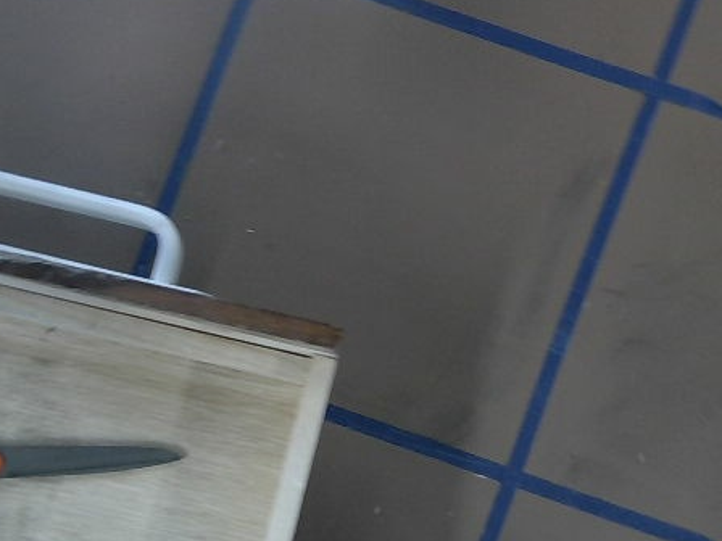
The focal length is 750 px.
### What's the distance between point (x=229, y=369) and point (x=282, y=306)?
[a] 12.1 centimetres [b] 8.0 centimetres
[a] 12.1 centimetres

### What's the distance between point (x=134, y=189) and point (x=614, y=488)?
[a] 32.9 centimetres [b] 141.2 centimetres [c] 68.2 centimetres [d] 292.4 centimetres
[a] 32.9 centimetres

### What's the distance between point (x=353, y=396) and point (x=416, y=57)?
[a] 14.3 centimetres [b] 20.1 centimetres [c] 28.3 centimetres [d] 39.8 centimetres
[b] 20.1 centimetres

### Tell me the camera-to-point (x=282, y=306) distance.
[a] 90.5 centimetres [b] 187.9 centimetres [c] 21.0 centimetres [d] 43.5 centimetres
[d] 43.5 centimetres

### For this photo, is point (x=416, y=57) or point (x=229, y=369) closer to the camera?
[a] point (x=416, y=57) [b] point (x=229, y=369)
[b] point (x=229, y=369)

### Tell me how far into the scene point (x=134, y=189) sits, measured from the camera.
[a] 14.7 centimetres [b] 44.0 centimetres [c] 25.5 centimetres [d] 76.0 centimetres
[b] 44.0 centimetres

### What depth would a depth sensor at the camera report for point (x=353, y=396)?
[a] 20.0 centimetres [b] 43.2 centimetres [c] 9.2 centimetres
[b] 43.2 centimetres

